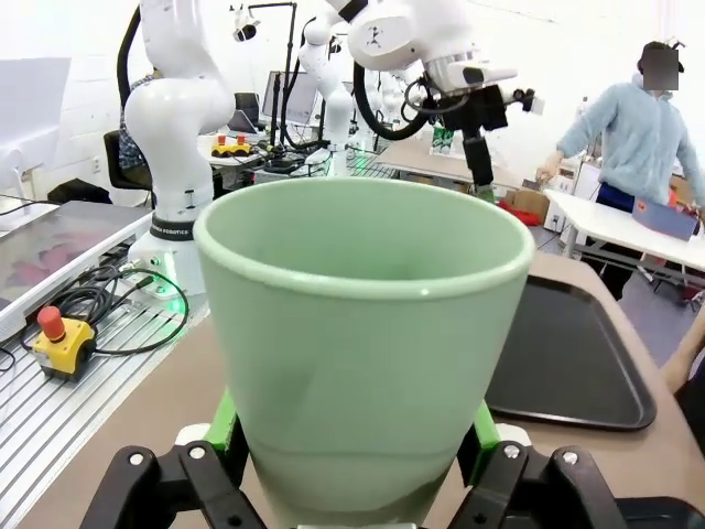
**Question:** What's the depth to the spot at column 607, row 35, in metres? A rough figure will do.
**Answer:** The spot at column 607, row 35 sits about 3.58 metres away.

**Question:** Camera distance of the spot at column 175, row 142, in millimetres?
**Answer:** It's about 563 millimetres away.

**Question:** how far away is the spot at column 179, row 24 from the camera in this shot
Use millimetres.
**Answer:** The camera is 532 millimetres from the spot at column 179, row 24.

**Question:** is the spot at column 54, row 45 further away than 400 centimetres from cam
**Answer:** No

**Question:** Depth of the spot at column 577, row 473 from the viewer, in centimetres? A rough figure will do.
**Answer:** Roughly 8 centimetres from the viewpoint.

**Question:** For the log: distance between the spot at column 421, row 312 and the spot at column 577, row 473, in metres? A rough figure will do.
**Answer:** It's about 0.06 metres.

